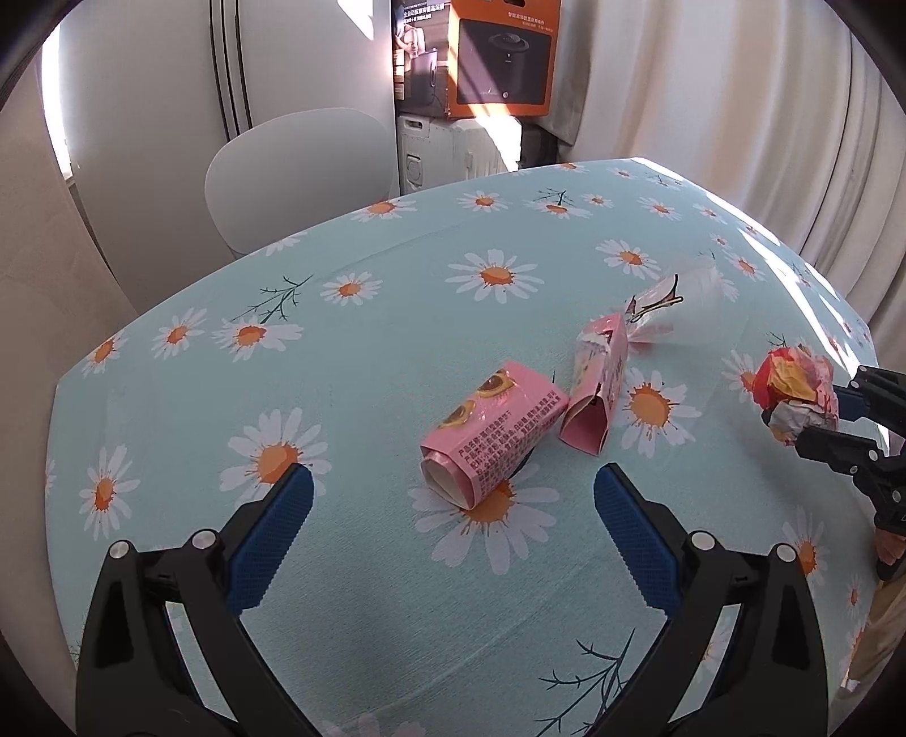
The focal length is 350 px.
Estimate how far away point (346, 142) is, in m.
0.567
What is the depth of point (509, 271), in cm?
24.4
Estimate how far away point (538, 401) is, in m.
0.140
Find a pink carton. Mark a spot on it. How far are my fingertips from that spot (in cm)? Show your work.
Where the fingertips would meet: pixel (451, 459), depth ≈ 13.1 cm
Pink carton: pixel (482, 441), depth ≈ 12.3 cm
Forward = object depth − fingertip depth = 12.3 − 13.1 = -0.8 cm
Right of the fingertips ≈ 1.1 cm
Down from the fingertips ≈ -0.9 cm
Distance = √(forward² + right² + down²) = √((-0.8)² + 1.1² + (-0.9)²) = 1.6 cm
